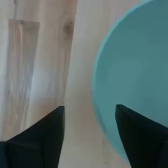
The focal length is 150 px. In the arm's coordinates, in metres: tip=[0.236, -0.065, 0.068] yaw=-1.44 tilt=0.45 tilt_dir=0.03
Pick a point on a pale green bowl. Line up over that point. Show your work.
Pale green bowl: pixel (167, 61)
Where the gripper would land: (81, 106)
Gap right in the picture: about 0.092 m
Gap up in the picture: about 0.050 m
Picture right, in the arm's axes = (cos(yaw), sin(yaw)) = (cos(-1.44), sin(-1.44)) = (0.130, -0.991)
Picture up, in the arm's axes = (-sin(yaw), cos(yaw)) = (0.991, 0.130)
Move = gap right * picture right + gap up * picture up = 0.092 * (0.130, -0.991) + 0.050 * (0.991, 0.130) = (0.062, -0.085) m
Target = tip + move = (0.236, -0.065) + (0.062, -0.085) = (0.298, -0.150) m
Length of the move = sqrt(0.062^2 + (-0.085)^2) = 0.105 m
Already lined up (within 0.02 m)? 0.105 >= 0.02, so no
